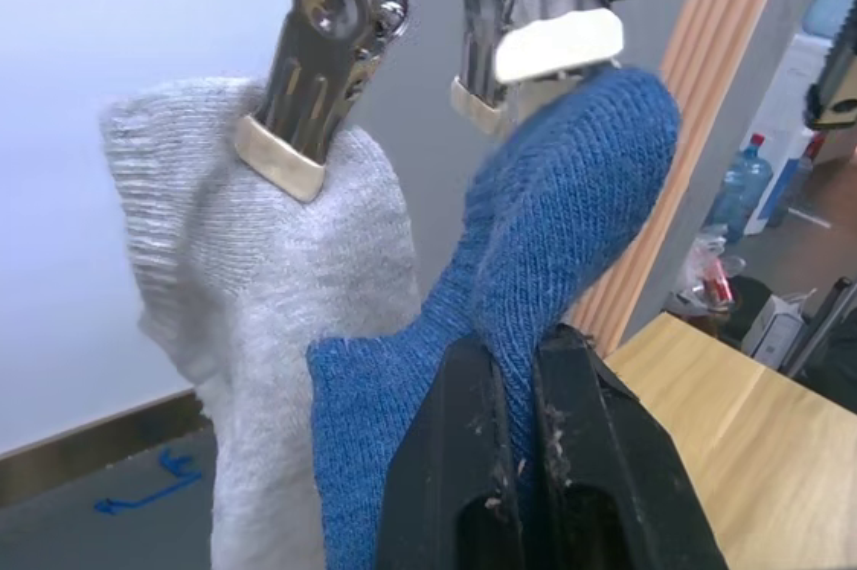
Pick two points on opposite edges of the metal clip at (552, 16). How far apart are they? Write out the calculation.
Real span ≈ 2.0 cm
Edges: (514, 16), (616, 16)
Apparent span = 616 − 514 = 102 px
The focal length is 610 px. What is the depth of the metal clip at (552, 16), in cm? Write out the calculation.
Distance from the camera = focal length × real span ÷ apparent span = 610 × 2.0 ÷ 102 = 12.0 cm
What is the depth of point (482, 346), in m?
0.09
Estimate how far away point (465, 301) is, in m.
0.10
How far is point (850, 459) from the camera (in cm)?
43.7
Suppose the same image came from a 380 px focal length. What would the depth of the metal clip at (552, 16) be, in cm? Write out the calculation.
Distance from the camera = focal length × real span ÷ apparent span = 380 × 2.0 ÷ 102 = 7.5 cm
